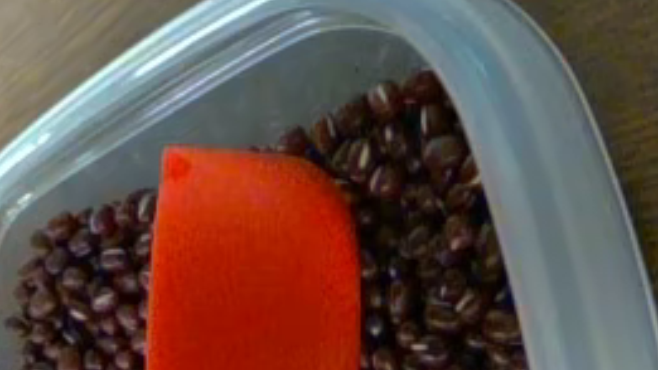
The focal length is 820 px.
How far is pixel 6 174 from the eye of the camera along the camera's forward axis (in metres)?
0.179

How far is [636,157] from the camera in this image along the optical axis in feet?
0.554

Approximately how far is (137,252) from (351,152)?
54 mm

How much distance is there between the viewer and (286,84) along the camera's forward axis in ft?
0.492

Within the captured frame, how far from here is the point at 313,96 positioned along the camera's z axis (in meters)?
0.156

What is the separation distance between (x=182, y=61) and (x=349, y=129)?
0.034m

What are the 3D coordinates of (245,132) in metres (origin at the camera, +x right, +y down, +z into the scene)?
(-0.017, -0.010, 0.165)

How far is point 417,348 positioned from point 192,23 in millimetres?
67

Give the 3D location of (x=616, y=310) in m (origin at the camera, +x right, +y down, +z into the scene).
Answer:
(0.032, 0.015, 0.102)

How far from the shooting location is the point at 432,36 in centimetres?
10.9

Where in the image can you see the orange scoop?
(250, 336)

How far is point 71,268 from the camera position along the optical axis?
7.39 inches

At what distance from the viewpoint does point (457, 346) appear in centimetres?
14.3

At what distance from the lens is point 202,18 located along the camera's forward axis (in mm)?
137
